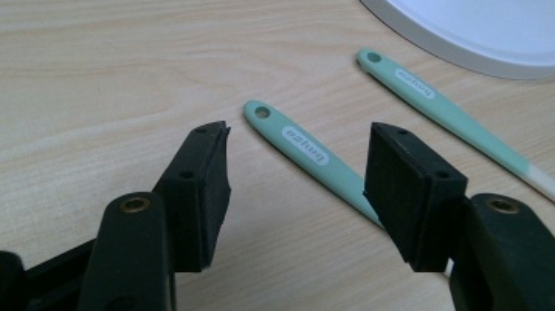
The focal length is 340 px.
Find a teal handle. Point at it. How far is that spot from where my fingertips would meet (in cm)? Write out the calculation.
Where the fingertips would meet: pixel (305, 156), depth ~ 11.2 cm
Teal handle: pixel (422, 98), depth ~ 17.7 cm
Ahead = object depth - fingertip depth = 17.7 - 11.2 = 6.5 cm
Right of the fingertips ~ 6.7 cm
Down from the fingertips ~ -3.0 cm
Distance = sqrt(ahead**2 + right**2 + down**2) = sqrt(6.5**2 + 6.7**2 + (-3.0)**2) = 9.8 cm
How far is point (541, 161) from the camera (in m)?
0.184
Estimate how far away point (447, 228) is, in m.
0.080
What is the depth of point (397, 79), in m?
0.180
